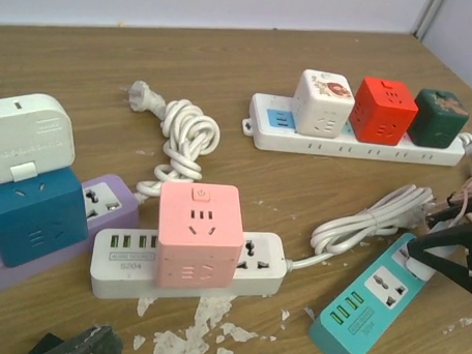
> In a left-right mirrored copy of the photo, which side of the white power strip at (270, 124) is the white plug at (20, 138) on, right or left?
right
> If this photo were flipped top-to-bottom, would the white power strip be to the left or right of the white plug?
right
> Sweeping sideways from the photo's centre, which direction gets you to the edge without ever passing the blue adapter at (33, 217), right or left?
right
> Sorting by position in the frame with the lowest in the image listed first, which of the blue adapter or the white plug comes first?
the blue adapter
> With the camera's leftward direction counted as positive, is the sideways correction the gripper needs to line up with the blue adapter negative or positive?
positive
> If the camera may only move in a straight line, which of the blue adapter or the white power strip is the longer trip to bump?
the white power strip
